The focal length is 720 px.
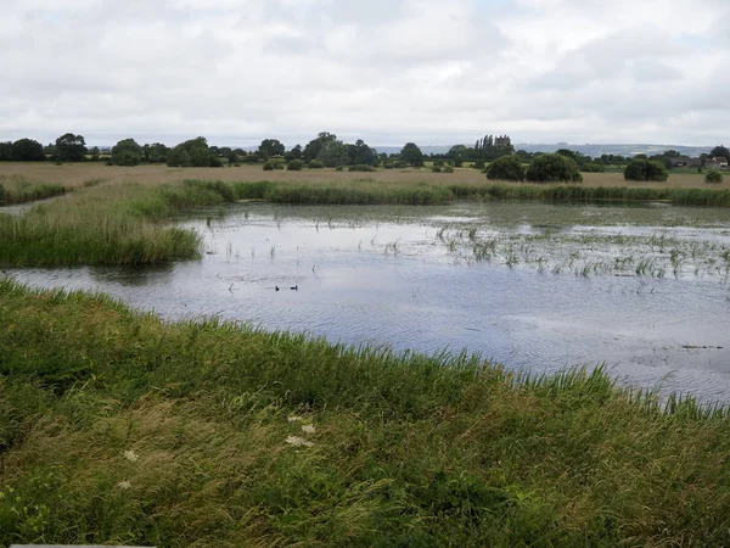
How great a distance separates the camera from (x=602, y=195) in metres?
39.7

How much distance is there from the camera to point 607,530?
4.53 meters

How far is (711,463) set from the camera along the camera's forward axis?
5402 mm

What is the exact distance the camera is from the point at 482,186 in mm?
39125

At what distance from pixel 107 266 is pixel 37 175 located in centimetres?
2277

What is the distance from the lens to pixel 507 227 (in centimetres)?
2541

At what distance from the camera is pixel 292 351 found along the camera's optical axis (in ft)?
25.6

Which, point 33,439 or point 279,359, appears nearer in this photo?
point 33,439

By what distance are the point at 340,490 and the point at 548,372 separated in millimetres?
5103

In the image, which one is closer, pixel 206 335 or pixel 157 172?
pixel 206 335

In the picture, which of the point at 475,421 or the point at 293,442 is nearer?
the point at 293,442

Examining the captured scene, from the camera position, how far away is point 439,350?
9938 millimetres

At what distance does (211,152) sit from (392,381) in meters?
55.4

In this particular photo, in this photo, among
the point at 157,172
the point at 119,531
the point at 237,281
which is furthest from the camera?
the point at 157,172

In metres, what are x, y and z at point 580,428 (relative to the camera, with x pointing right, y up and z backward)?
(1.86, -1.32, -6.22)

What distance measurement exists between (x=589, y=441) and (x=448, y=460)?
149 centimetres

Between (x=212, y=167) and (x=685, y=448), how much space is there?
52.2 m

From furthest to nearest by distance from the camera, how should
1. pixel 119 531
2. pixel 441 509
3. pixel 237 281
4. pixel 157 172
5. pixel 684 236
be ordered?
pixel 157 172 → pixel 684 236 → pixel 237 281 → pixel 441 509 → pixel 119 531

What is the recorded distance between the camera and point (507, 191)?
126 feet

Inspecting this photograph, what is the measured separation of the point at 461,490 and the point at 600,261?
1422 cm

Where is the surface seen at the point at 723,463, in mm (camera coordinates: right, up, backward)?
(2852, -1506, -5758)

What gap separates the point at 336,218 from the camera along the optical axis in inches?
1113

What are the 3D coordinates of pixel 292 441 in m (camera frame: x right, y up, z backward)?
(-0.48, -1.11, -4.80)
